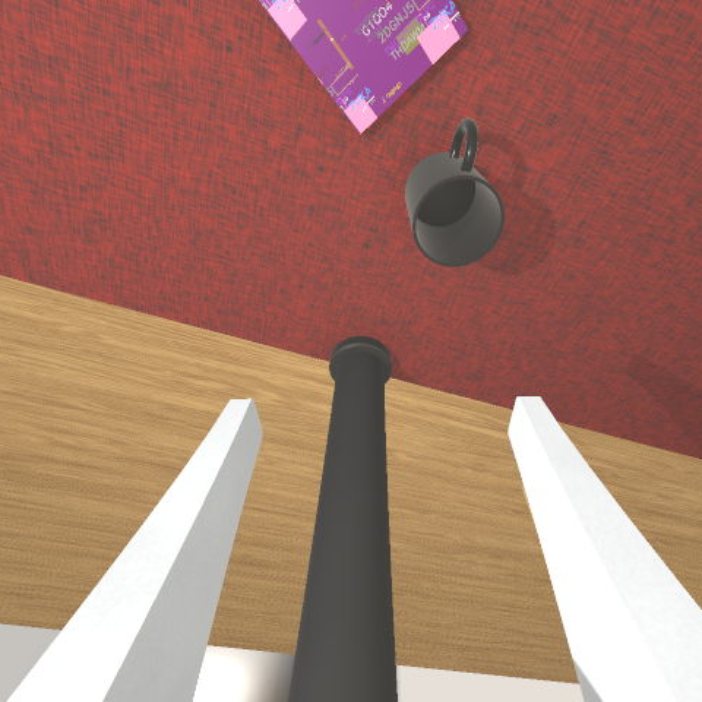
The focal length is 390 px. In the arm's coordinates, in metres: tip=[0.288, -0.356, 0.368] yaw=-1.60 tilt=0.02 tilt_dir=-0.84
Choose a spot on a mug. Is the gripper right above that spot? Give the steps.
Mug: pixel (455, 205)
Where the gripper would land: (378, 165)
Gap right in the image ≈ 0.085 m
Gap up in the image ≈ -0.042 m
Image right, in the arm's axes = (cos(yaw), sin(yaw)) = (cos(-1.60), sin(-1.60)) = (-0.029, -1.000)
Image up, in the arm's axes = (-sin(yaw), cos(yaw)) = (1.000, -0.029)
Move = gap right × image right + gap up × image up = 0.085 × (-0.029, -1.000) + (-0.042) × (1.000, -0.029) = (-0.044, -0.084) m
New position = tip + move = (0.288, -0.356) + (-0.044, -0.084) = (0.244, -0.440) m
Distance to move = √((-0.044)² + (-0.084)²) = 0.095 m
Lined up (within 0.02 m)? 0.095 ≥ 0.02, so no
